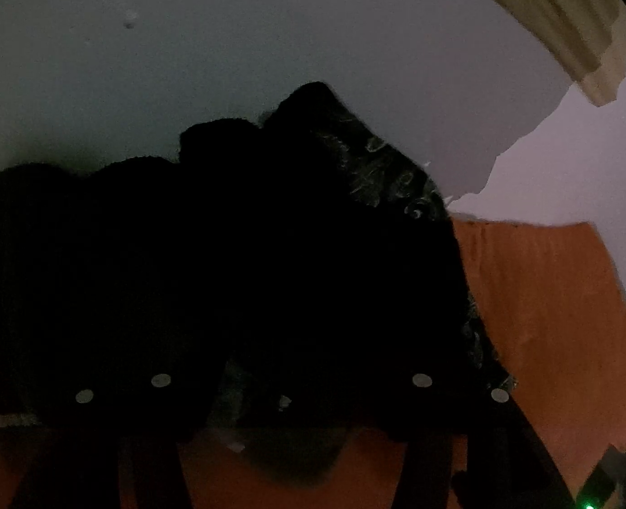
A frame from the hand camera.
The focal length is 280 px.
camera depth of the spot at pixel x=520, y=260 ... 49.5 cm.
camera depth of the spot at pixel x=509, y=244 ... 51.0 cm.
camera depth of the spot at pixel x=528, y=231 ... 56.6 cm.
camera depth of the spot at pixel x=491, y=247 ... 48.7 cm.
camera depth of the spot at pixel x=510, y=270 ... 46.9 cm.
